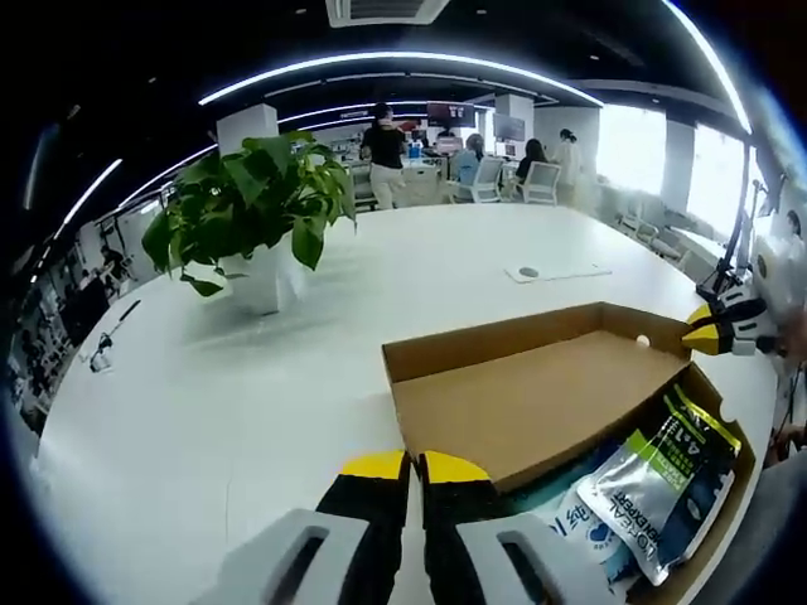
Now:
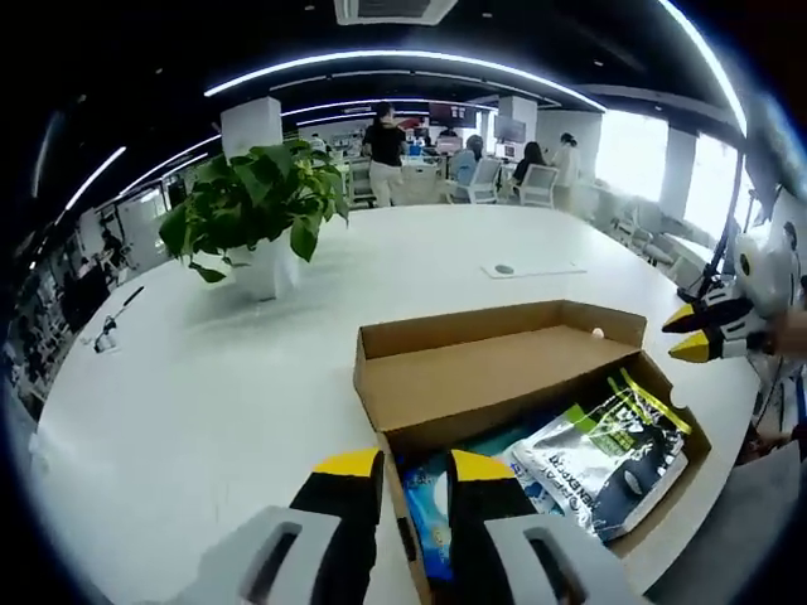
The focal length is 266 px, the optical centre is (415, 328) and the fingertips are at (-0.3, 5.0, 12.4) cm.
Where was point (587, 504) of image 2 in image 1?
[653, 539]
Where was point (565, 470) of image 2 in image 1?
[632, 507]
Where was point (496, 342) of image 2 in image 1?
[535, 354]
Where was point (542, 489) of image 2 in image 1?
[609, 530]
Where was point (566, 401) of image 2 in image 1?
[628, 428]
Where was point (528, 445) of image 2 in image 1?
[593, 483]
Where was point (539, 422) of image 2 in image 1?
[602, 456]
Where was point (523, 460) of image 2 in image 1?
[589, 501]
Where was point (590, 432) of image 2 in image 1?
[652, 460]
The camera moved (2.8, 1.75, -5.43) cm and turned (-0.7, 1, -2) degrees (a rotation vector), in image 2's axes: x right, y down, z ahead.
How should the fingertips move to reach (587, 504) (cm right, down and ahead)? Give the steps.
Match in image 1: (653, 539)
Lens distortion: too large to triangulate
Depth by eye ≈ 13.7 cm
Right of the camera ≈ 13.1 cm
Down from the camera ≈ 13.3 cm
From the fingertips = (right, down, depth) − fingertips = (13.1, 13.3, 13.7) − (-0.3, 5.0, 12.4) = (13.4, 8.3, 1.3) cm
Between the fingers? no
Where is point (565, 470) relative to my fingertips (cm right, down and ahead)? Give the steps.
Match in image 1: (632, 507)
Lens distortion: too large to triangulate
Depth by eye ≈ 16.7 cm
Right of the camera ≈ 12.1 cm
Down from the camera ≈ 11.4 cm
From the fingertips = (right, down, depth) − fingertips = (12.1, 11.4, 16.7) − (-0.3, 5.0, 12.4) = (12.4, 6.4, 4.3) cm
Between the fingers? no
